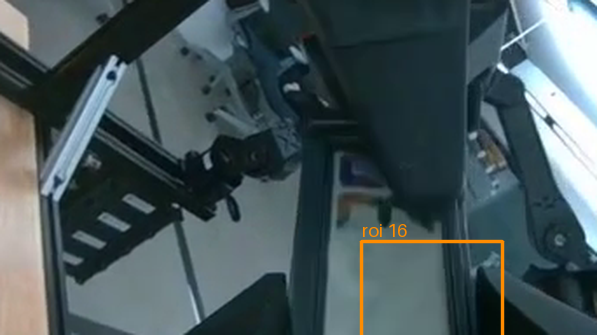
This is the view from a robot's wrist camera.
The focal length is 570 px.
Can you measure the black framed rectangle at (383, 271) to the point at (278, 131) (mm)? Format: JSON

{"answer_mm": 686}

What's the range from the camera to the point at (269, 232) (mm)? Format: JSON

{"answer_mm": 4006}

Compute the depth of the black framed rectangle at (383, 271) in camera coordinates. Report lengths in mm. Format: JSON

{"answer_mm": 102}

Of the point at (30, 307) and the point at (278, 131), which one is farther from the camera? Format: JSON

{"answer": "point at (278, 131)"}

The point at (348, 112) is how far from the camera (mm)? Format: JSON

{"answer_mm": 115}

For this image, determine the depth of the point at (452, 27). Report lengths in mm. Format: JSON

{"answer_mm": 109}

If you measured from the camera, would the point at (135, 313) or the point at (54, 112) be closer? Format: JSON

{"answer": "point at (54, 112)"}

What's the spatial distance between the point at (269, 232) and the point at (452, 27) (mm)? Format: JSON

{"answer_mm": 3935}

